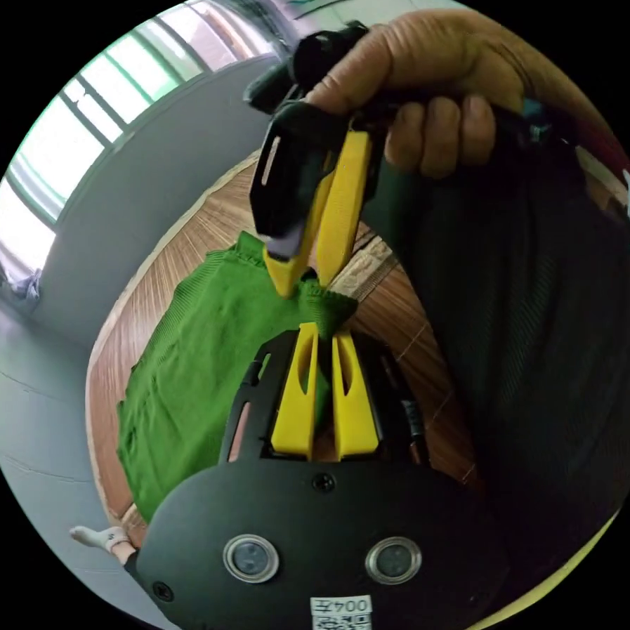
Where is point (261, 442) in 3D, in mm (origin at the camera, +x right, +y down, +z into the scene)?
(-19, 44, 59)

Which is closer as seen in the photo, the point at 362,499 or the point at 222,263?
the point at 362,499

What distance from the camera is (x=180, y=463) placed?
0.179 meters

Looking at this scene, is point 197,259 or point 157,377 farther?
point 197,259

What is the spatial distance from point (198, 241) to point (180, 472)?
0.558m

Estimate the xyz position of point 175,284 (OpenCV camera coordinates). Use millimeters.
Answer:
(-367, -85, 447)

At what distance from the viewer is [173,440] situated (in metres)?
0.196

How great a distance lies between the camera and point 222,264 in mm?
338

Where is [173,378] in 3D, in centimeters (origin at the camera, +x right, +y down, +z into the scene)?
(-21.0, 8.9, 23.9)

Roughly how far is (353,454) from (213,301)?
312mm

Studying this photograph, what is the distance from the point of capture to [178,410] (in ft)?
0.700

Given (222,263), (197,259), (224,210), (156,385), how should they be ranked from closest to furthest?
(156,385)
(222,263)
(197,259)
(224,210)

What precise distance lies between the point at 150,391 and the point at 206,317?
0.165 meters

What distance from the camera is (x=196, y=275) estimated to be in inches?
14.87

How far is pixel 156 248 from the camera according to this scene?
662mm

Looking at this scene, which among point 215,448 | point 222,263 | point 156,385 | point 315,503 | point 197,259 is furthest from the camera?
point 197,259

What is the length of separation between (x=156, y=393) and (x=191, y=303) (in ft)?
0.580

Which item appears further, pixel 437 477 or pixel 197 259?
pixel 197 259

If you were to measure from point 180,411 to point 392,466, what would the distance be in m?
0.279

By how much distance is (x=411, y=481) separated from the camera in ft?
0.133

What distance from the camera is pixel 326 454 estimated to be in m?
0.174

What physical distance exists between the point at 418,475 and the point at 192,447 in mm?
262

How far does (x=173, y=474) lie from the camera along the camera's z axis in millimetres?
175
